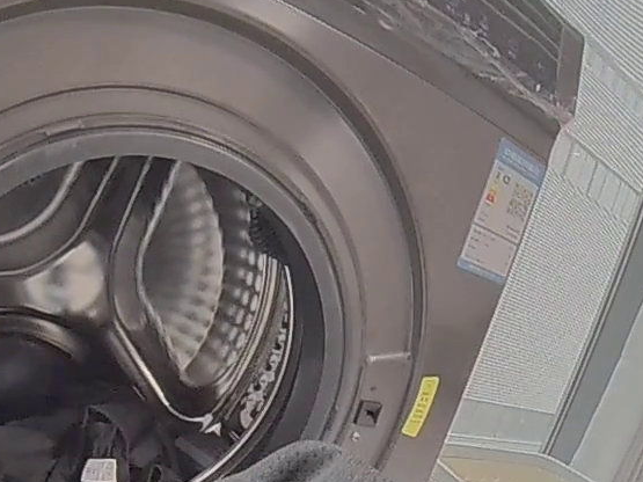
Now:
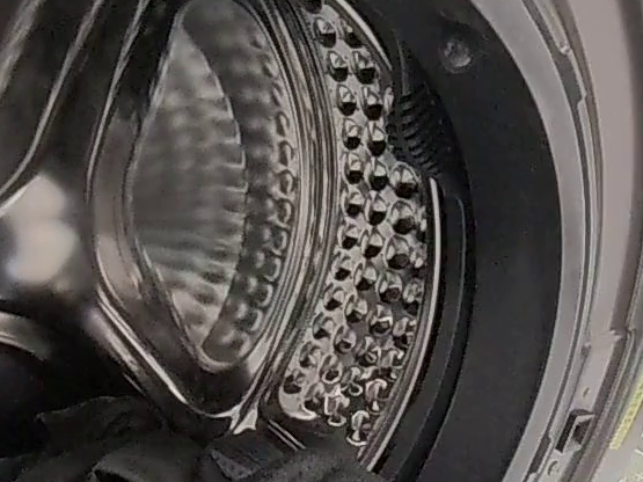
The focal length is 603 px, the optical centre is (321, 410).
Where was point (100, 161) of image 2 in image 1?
[121, 242]
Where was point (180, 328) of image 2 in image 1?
[167, 351]
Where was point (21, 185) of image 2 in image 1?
[71, 248]
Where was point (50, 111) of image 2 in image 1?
[92, 208]
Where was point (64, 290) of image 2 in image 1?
[93, 316]
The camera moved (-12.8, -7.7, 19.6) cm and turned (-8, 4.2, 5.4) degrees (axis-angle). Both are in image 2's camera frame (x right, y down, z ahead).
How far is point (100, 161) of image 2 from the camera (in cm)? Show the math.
Same point in image 1: (121, 242)
Lens distortion: too large to triangulate
Estimated depth ≈ 35.1 cm
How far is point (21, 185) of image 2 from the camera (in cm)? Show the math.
Same point in image 1: (71, 248)
Lens distortion: too large to triangulate
Estimated depth ≈ 32.8 cm
